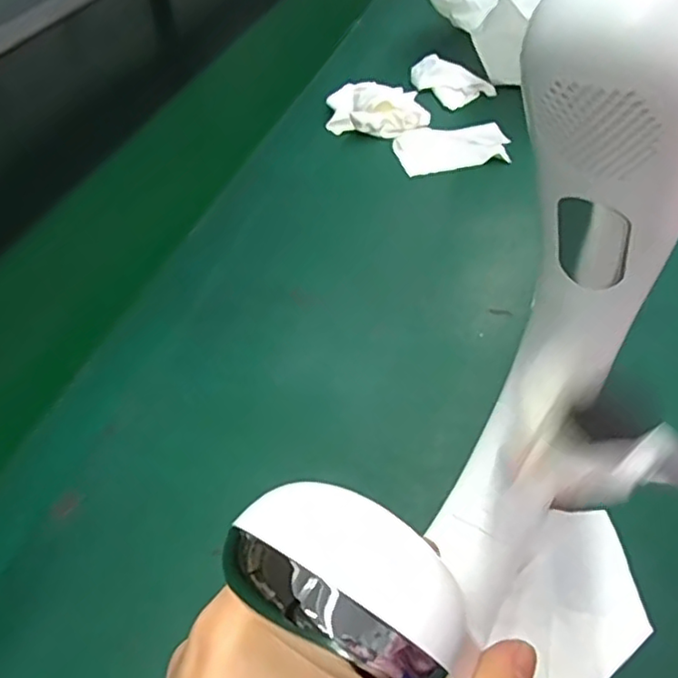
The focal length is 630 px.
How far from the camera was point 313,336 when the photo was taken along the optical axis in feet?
1.307

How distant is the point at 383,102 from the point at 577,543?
0.404m

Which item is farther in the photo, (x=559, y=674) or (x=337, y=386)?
(x=337, y=386)

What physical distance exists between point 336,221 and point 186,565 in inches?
11.22

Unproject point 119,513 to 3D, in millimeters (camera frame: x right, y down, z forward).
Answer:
(-107, 85, 305)

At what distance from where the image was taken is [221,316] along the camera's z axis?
0.403 meters

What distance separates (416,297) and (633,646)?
9.09 inches

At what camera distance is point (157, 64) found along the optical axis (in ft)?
6.137

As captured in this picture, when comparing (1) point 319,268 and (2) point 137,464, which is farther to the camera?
(1) point 319,268

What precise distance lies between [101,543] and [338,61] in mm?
513

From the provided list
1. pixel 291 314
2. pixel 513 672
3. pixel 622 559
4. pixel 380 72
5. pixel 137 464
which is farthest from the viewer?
pixel 380 72

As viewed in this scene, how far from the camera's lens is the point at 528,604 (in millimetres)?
269

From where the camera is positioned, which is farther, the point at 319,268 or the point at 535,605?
the point at 319,268

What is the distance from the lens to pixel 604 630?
0.857 feet

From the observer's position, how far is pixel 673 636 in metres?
0.259

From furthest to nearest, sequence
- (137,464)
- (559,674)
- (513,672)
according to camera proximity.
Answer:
(137,464), (559,674), (513,672)

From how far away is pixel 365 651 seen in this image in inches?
4.31

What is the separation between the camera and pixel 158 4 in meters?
1.762

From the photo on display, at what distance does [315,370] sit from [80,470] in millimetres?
139

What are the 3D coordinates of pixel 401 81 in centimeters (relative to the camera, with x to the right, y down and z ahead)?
(6.2, -25.7, 62.6)

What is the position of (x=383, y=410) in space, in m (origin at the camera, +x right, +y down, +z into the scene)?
(0.025, 0.040, 0.350)

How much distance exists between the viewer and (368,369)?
374 mm

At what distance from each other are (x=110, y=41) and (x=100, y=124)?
0.237 metres
